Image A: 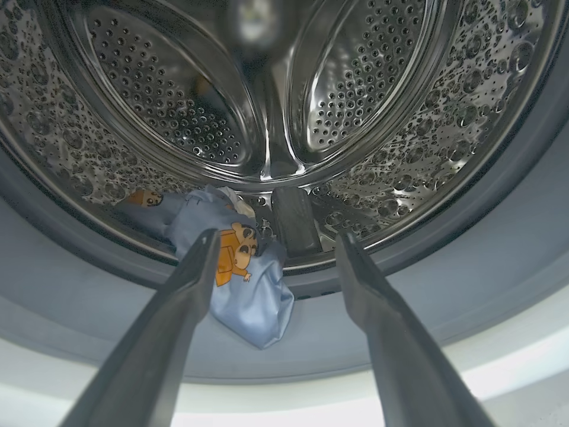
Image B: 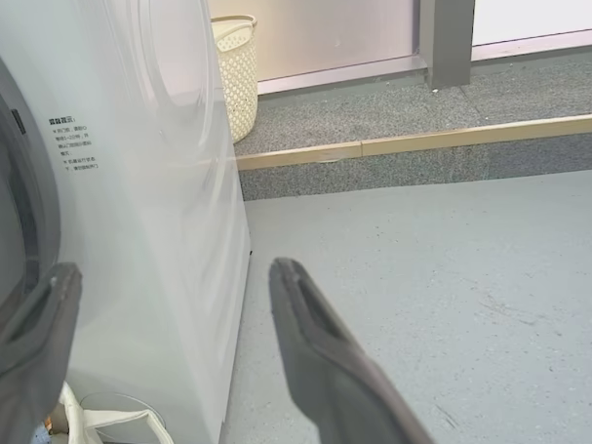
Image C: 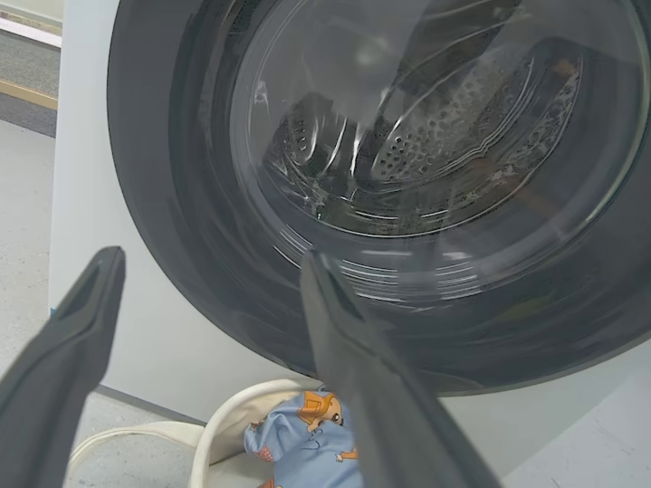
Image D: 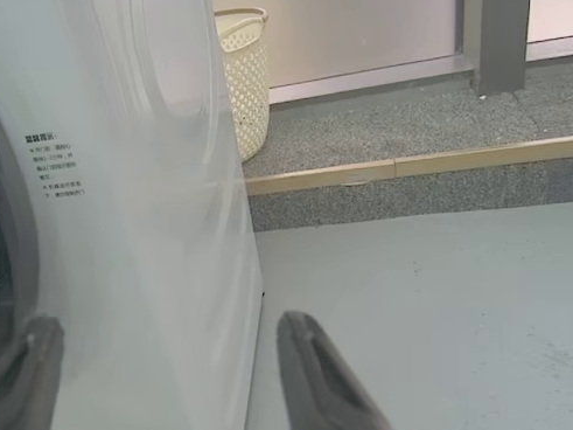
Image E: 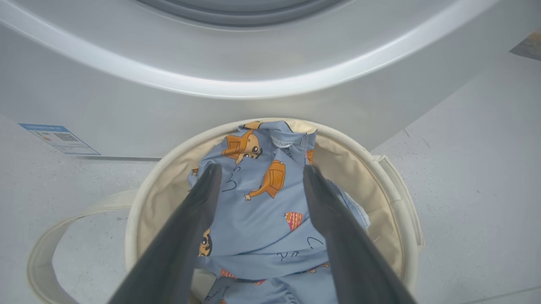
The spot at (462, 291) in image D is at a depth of 93.3 cm.
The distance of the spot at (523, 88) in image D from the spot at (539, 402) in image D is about 72.9 cm.
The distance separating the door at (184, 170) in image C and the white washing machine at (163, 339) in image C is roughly 25.1 cm.
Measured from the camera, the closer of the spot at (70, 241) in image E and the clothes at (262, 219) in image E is the clothes at (262, 219) in image E.
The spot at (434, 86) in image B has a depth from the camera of 126.8 cm.
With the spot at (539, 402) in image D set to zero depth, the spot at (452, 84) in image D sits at 59.2 cm.
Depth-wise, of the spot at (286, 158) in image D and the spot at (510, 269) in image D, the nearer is the spot at (510, 269) in image D.
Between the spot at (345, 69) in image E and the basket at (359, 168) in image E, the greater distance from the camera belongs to the basket at (359, 168) in image E.
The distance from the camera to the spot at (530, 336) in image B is 76.9 cm.
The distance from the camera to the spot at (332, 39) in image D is 132.2 cm.
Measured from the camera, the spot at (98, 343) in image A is 17.7 cm away.
